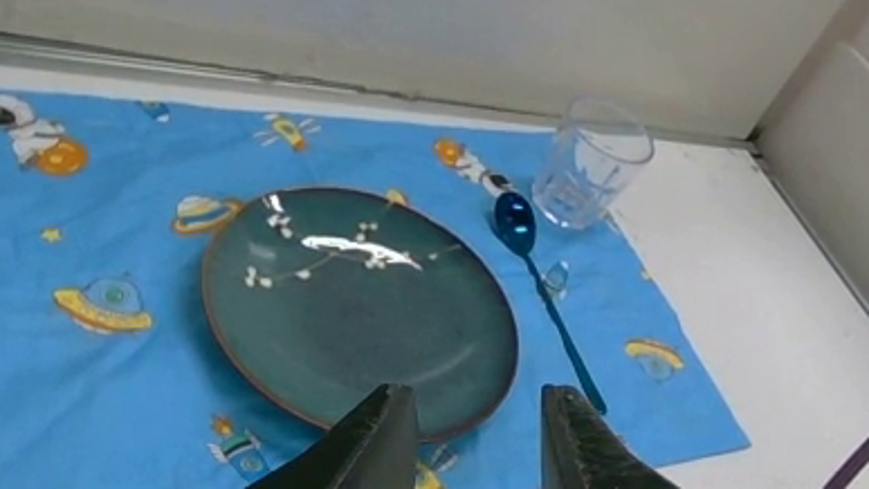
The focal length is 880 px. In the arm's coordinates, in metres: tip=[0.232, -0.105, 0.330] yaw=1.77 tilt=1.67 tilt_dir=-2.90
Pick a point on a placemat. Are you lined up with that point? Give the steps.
Placemat: at (75, 416)
Spot straight below the gripper: below the image
Offset right in the image ≈ -0.099 m
Offset up in the image ≈ 0.193 m
Image right, in the arm's axes = (cos(yaw), sin(yaw)) = (cos(1.77), sin(1.77)) = (-0.198, 0.980)
Image up, in the arm's axes = (-sin(yaw), cos(yaw)) = (-0.980, -0.198)
Move = offset right · image right + offset up · image up = -0.099 · (-0.198, 0.980) + 0.193 · (-0.980, -0.198) = (-0.170, -0.135) m
New position = tip + move = (0.232, -0.105) + (-0.170, -0.135) = (0.062, -0.240) m
Length of the move = √((-0.170)² + (-0.135)²) = 0.217 m
Lined up (within 0.02 m)? 0.217 ≥ 0.02, so no
